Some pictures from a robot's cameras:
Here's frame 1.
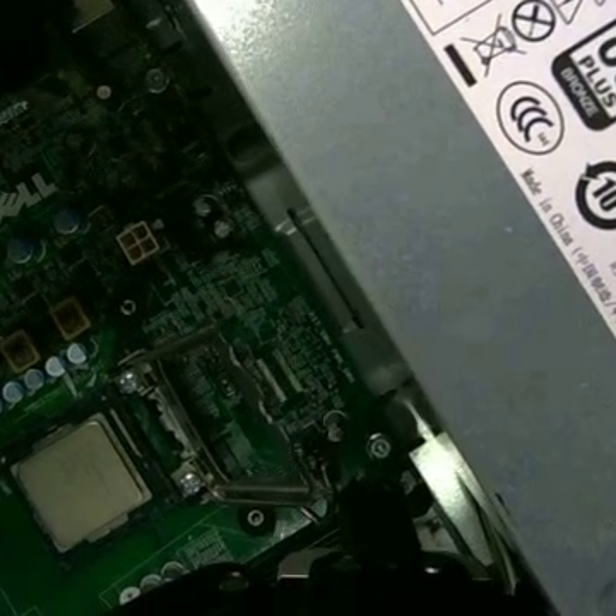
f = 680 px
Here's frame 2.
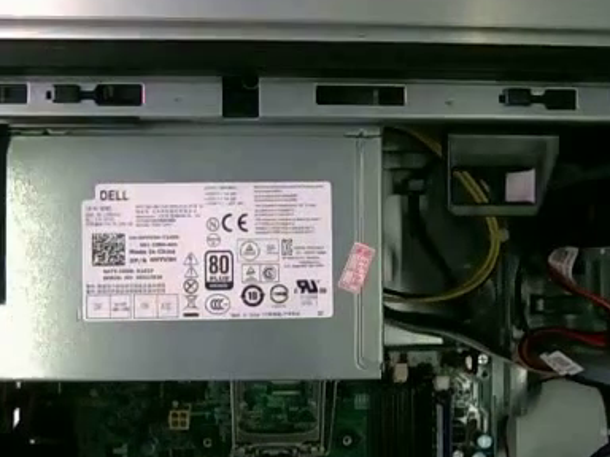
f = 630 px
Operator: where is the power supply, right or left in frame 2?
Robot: left
